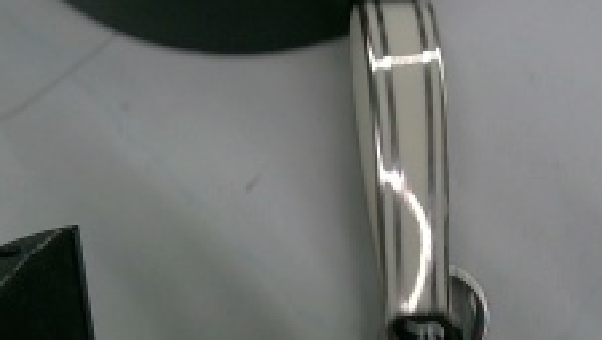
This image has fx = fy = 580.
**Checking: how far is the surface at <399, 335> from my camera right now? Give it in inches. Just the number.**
4.5

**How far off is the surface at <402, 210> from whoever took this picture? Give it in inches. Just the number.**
4.8

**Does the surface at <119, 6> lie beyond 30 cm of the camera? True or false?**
false

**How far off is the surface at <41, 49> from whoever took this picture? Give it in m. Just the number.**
0.155

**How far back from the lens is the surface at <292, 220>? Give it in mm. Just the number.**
138

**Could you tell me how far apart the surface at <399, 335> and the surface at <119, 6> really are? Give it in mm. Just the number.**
99

